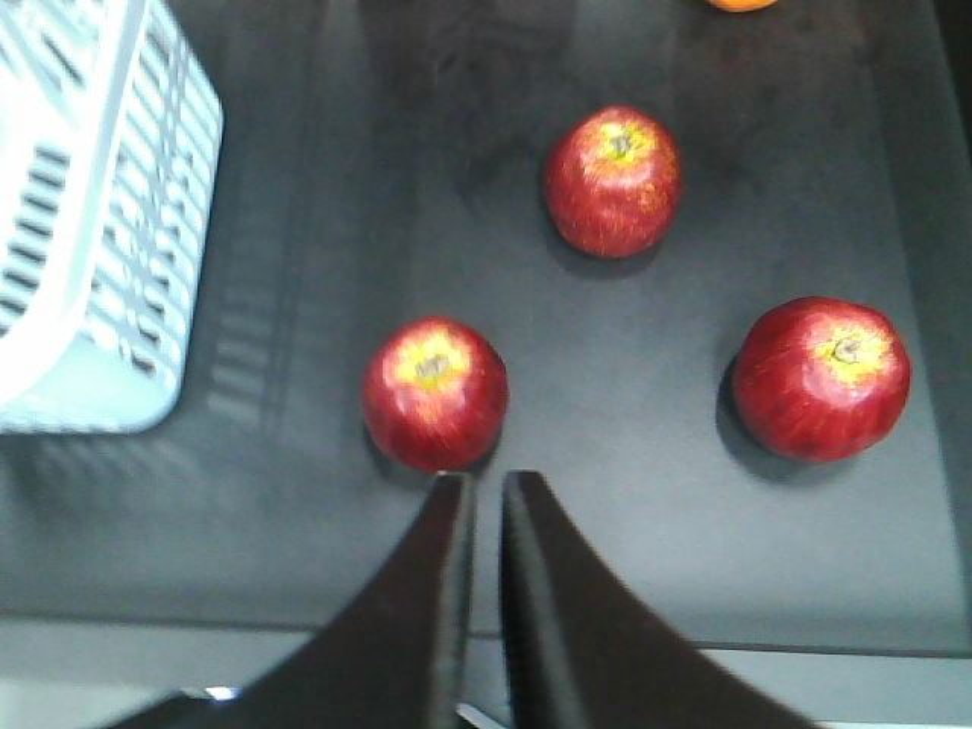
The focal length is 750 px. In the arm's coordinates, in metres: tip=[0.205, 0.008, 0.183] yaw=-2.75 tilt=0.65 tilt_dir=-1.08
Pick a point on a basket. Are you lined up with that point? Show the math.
Basket: pixel (110, 114)
Going straight down, the gripper lands at: (486, 534)
Error right in the picture ≈ -0.175 m
Error up in the picture ≈ 0.184 m
Picture right, in the arm's axes = (cos(yaw), sin(yaw)) = (cos(-2.75), sin(-2.75)) = (-0.924, -0.382)
Picture up, in the arm's axes = (-sin(yaw), cos(yaw)) = (0.382, -0.924)
Move = error right * picture right + error up * picture up = -0.175 * (-0.924, -0.382) + 0.184 * (0.382, -0.924) = (0.232, -0.103) m
New position = tip + move = (0.205, 0.008) + (0.232, -0.103) = (0.437, -0.095) m
Distance to move = sqrt(0.232^2 + (-0.103)^2) = 0.254 m
Lined up (within 0.02 m)? 0.254 >= 0.02, so no
